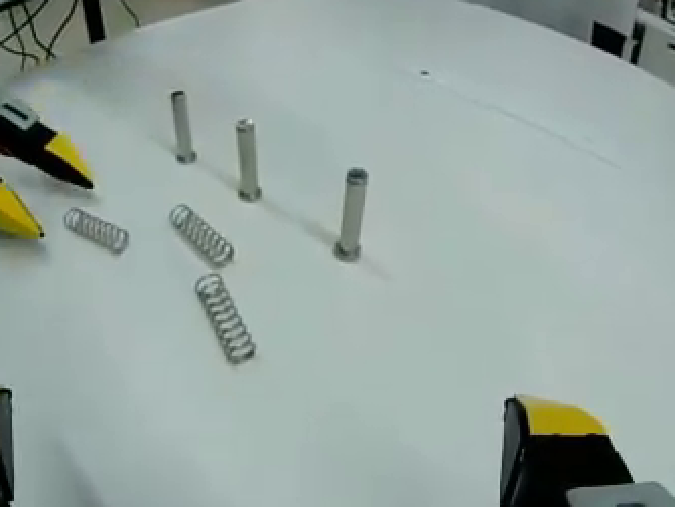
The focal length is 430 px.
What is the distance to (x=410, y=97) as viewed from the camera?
437mm

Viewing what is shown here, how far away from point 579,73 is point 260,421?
0.727 m

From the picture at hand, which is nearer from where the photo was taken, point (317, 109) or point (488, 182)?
point (488, 182)

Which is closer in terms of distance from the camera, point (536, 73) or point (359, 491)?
point (359, 491)

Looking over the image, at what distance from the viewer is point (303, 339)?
21.6 centimetres

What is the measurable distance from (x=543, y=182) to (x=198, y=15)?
0.668 metres

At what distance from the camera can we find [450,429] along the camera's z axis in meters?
0.187

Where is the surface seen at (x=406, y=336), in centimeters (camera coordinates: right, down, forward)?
(3.7, 4.4, 22.3)

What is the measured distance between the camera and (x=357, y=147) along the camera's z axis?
1.156ft

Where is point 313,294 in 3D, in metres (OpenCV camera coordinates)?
(-0.013, 0.023, 0.238)

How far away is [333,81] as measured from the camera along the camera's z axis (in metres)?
0.453

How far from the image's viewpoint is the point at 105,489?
144mm

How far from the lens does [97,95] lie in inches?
16.17

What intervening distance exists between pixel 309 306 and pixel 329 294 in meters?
0.014

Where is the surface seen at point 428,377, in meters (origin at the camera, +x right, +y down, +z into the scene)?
(0.047, 0.062, 0.206)

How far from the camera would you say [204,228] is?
25.3 cm

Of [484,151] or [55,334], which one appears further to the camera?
[484,151]

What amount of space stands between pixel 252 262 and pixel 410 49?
1.526 ft

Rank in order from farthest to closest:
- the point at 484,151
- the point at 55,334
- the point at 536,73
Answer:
1. the point at 536,73
2. the point at 484,151
3. the point at 55,334

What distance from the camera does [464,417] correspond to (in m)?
0.191

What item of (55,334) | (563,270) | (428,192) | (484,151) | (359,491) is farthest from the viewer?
(484,151)

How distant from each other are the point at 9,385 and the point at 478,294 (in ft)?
0.881

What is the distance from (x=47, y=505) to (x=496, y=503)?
19.7 cm
